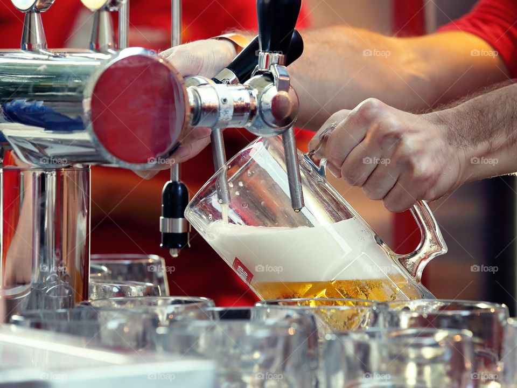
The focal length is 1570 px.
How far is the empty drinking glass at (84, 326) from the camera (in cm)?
94.7
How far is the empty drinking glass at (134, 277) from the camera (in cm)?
139.2
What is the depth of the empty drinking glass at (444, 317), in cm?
97.6
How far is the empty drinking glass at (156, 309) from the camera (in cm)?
99.8
